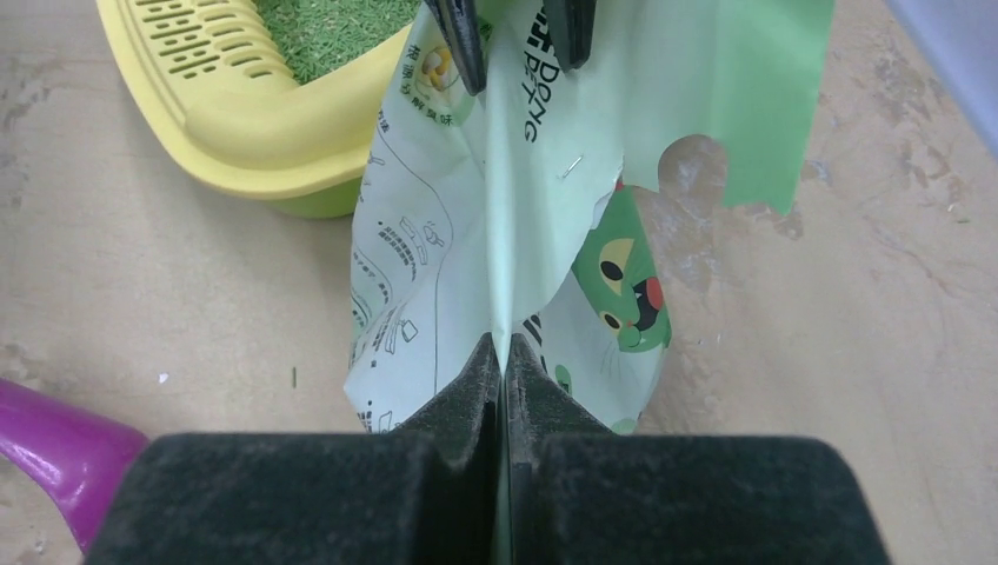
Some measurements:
Align with the purple scoop: left or right?
Left.

Which way is the litter box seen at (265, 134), left or right of the gripper jaws?
Left.

Along the approach direction, how far is the litter box past the fingertips (mm)? A rough figure will do.
Roughly 128 millimeters.

how far ahead of the gripper tips is the purple scoop along its axis
Measure in mm. A rough figure will do.
Roughly 9 millimeters.

